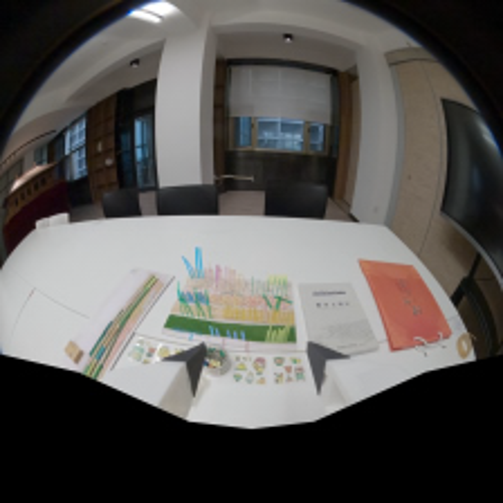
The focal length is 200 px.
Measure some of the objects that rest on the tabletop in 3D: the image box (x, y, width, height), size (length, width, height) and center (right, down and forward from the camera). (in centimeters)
1. clear round container: [204, 348, 27, 29]; [5.5, 4.7, 1.9]; [-6.5, 21.6, 33.6] cm

